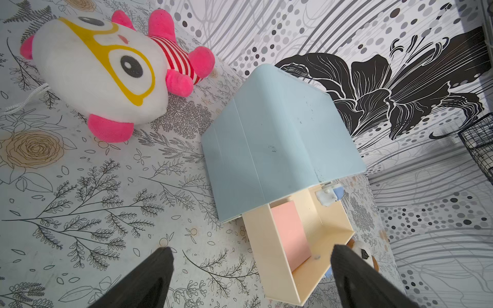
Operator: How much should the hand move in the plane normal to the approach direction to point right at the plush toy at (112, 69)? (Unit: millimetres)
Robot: left by 137 / up by 81
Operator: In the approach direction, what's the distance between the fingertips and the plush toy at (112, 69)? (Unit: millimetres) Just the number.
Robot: 128
